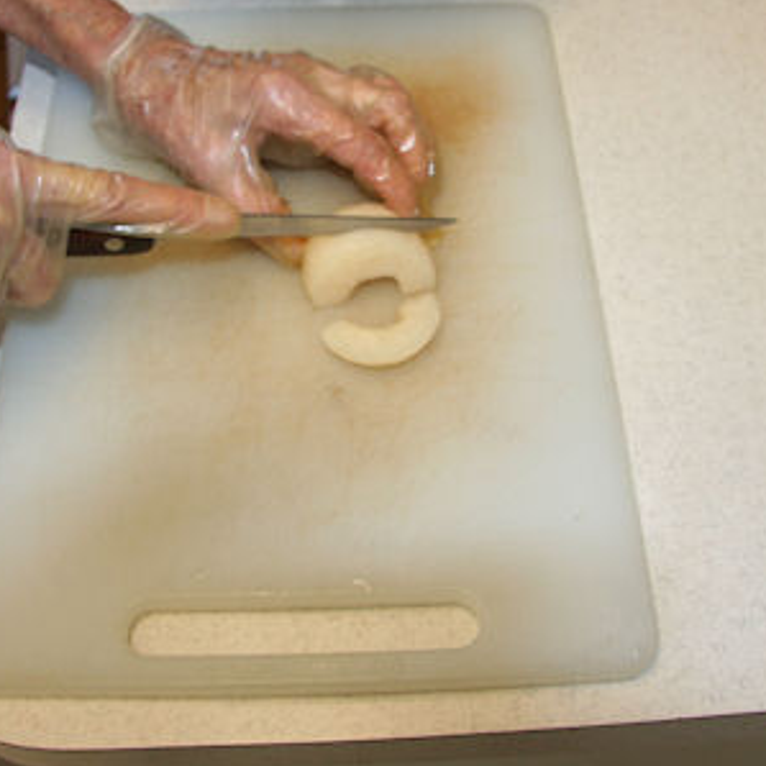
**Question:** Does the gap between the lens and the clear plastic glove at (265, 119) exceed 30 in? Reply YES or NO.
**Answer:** NO

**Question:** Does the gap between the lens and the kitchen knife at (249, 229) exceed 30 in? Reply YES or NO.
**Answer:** NO

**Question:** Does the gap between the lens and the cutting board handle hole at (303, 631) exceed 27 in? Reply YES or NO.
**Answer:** NO

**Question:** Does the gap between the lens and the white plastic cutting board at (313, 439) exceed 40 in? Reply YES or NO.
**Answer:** NO

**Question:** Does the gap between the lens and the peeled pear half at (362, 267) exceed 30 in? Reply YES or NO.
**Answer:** NO

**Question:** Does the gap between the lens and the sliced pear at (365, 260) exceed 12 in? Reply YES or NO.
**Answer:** YES

